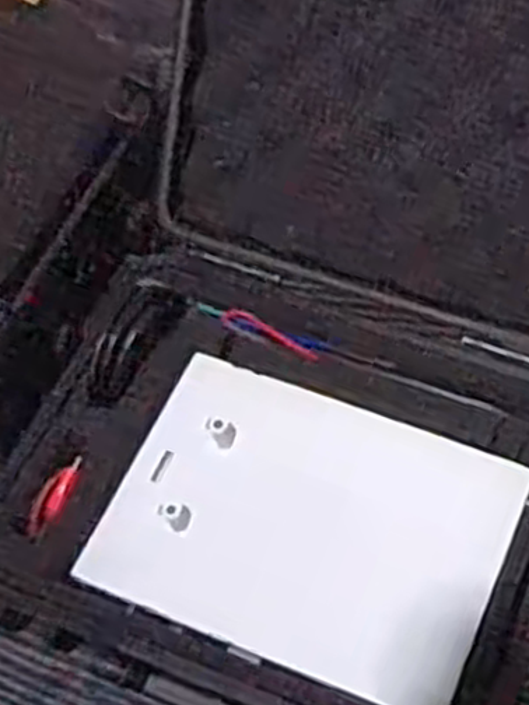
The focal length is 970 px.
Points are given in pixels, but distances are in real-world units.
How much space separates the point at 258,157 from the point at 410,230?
3.75 inches

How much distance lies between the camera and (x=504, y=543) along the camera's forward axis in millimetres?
482

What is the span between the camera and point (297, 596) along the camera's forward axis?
1.601 ft

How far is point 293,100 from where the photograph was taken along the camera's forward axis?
547 mm

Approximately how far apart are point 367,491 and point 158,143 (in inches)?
9.25

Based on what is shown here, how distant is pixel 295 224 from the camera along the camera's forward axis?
1.840 ft

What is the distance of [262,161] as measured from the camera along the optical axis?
1.836ft

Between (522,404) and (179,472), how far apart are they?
0.188 metres

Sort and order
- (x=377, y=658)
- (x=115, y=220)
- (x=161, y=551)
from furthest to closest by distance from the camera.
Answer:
1. (x=115, y=220)
2. (x=161, y=551)
3. (x=377, y=658)

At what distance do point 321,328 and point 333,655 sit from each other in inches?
7.23

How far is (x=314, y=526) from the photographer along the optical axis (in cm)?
50.5

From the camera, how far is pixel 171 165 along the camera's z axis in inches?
22.77

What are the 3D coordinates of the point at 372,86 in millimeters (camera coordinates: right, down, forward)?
(59, -141, 532)

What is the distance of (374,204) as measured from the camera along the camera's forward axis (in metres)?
0.544

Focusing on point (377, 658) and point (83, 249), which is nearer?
point (377, 658)

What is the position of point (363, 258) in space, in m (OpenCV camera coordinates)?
(0.056, -0.052, 0.550)

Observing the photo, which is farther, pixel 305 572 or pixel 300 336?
pixel 300 336

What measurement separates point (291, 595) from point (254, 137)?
0.253 metres

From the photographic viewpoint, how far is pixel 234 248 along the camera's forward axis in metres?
0.570

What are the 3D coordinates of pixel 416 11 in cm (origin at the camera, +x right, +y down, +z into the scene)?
(7.9, -17.4, 51.3)

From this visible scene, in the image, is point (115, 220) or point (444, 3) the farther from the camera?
point (115, 220)

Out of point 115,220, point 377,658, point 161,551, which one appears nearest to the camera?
point 377,658

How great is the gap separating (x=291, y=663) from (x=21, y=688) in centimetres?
18.0
